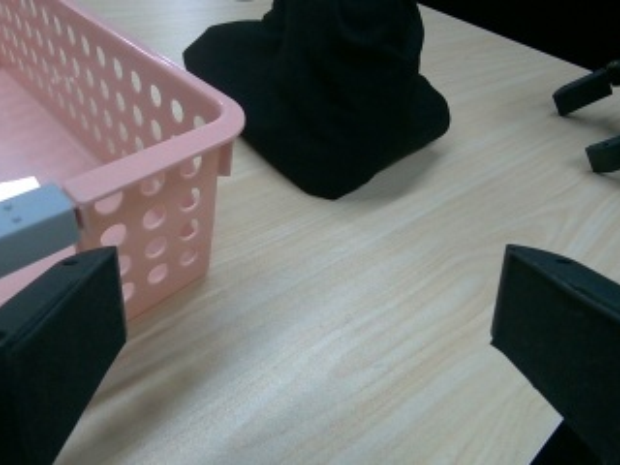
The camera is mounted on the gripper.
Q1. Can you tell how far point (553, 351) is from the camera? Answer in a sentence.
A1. From where the picture was taken, point (553, 351) is about 8.0 centimetres away.

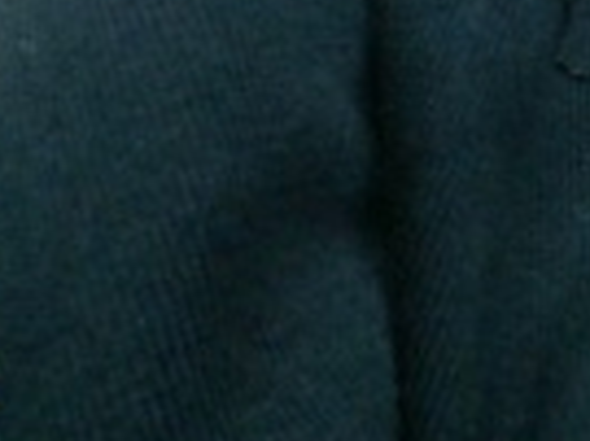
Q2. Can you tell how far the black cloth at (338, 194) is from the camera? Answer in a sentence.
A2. From where the picture was taken, the black cloth at (338, 194) is about 6.6 centimetres away.

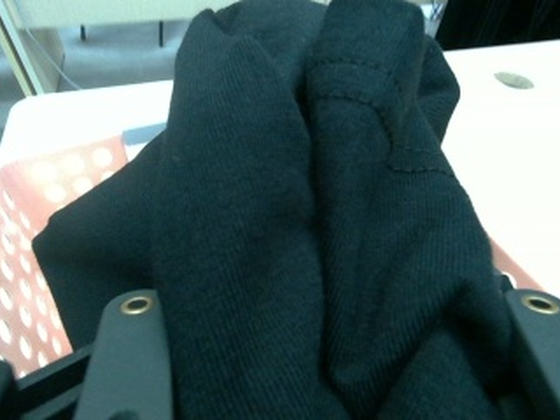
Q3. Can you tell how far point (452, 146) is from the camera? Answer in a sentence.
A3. From where the picture was taken, point (452, 146) is about 35.5 centimetres away.

